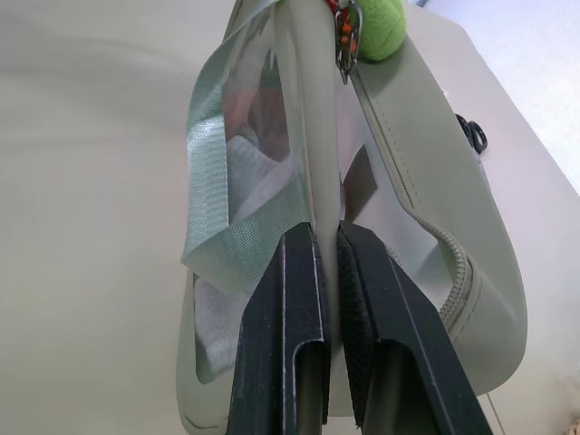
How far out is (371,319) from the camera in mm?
63

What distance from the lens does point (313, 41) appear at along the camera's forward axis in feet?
0.369

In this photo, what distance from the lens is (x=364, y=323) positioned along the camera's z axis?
63mm

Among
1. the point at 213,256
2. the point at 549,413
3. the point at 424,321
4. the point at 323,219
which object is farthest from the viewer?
the point at 549,413

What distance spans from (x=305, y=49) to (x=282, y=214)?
0.052m

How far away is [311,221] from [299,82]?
0.044 m

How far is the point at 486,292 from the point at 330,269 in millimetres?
46

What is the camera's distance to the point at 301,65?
4.24 inches

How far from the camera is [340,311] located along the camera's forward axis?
7.8cm

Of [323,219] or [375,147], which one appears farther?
[375,147]

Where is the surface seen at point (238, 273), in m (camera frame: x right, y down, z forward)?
(-0.017, 0.020, 0.127)

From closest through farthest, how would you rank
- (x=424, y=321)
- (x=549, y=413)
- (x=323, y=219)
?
(x=424, y=321), (x=323, y=219), (x=549, y=413)

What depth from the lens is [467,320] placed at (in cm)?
8.9

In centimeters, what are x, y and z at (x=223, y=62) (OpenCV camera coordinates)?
(-3.0, -7.3, 17.1)

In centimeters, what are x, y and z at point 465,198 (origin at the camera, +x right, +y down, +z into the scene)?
(6.4, -0.7, 12.8)

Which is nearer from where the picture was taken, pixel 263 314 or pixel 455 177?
pixel 263 314

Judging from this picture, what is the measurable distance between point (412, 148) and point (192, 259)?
9.5cm

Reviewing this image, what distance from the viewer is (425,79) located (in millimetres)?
161

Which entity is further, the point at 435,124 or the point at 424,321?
the point at 435,124

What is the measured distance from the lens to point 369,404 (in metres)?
0.066

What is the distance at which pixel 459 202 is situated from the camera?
12.6cm

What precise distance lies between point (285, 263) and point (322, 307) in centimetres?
1.3

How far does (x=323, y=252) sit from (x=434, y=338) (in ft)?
0.105
